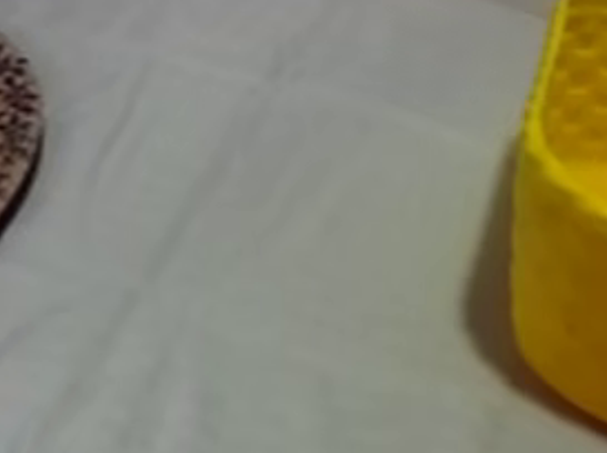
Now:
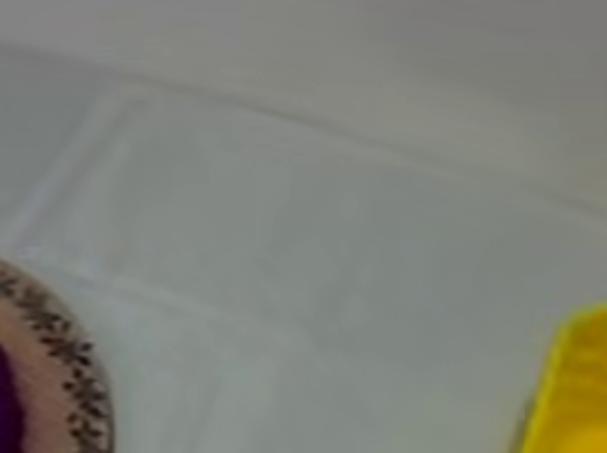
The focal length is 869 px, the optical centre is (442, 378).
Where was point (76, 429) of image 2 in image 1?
[3, 124]
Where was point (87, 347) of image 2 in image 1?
[22, 61]
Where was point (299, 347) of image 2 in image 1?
[257, 80]
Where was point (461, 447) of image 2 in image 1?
[443, 168]
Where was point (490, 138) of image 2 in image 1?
out of view
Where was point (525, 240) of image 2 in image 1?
[486, 30]
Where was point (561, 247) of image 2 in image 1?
[523, 39]
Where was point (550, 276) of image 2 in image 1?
[515, 56]
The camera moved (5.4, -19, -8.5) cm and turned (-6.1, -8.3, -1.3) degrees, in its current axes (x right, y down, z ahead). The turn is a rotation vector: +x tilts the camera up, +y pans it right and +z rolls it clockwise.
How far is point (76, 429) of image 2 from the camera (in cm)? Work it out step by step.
In image 1: (3, 124)
Lens distortion: too large to triangulate
Depth ~ 45.2 cm
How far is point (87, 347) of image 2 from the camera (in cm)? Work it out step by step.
In image 1: (22, 61)
Lens distortion: too large to triangulate
Depth ~ 47.8 cm
